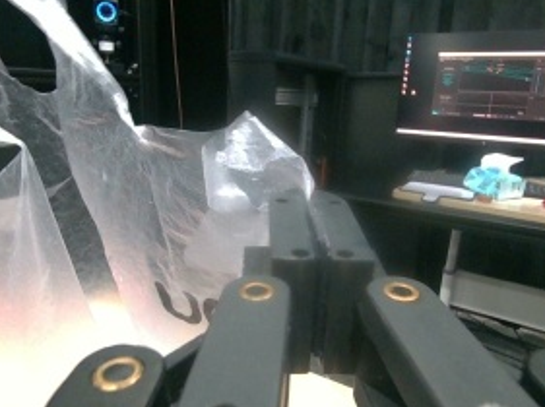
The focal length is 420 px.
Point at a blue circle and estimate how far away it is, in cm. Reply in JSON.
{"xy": [107, 8], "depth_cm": 134.0}
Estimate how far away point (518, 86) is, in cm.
131.8
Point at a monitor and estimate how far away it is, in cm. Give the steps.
Position in the image: (499, 88)
Edge pixels: (505, 143), (512, 31)
Apparent span = sqrt((512 - 505)^2 + (143 - 31)^2) = 112 px
Actual span: about 34.6 cm
Distance = focal length * actual span / apparent span = 420 * 34.6 / 112 = 129.8 cm
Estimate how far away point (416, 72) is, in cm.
147.8
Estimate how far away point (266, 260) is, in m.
0.086
